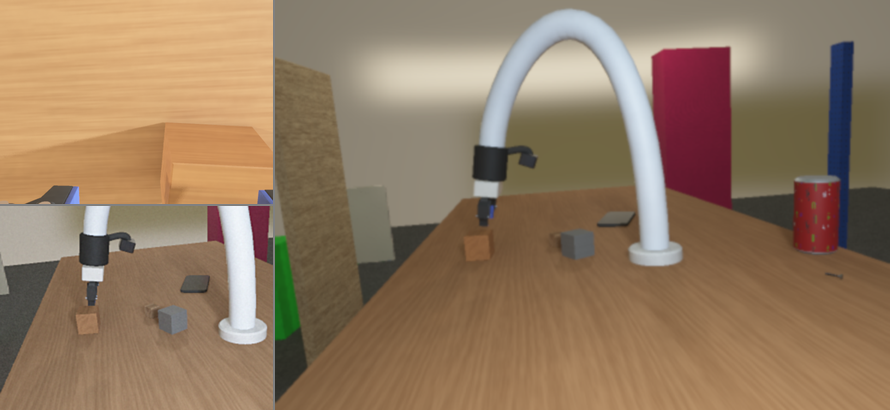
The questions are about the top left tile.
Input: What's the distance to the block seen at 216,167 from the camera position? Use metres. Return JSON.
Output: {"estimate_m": 0.130}
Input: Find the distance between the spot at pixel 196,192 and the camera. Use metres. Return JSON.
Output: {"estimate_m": 0.135}
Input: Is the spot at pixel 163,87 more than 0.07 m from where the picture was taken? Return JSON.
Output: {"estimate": true}
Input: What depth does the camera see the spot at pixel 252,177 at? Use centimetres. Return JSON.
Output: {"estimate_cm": 13.1}
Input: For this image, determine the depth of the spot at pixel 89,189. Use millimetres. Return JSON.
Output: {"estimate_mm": 192}
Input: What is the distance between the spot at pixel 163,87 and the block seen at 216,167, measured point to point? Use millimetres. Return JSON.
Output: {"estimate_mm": 56}
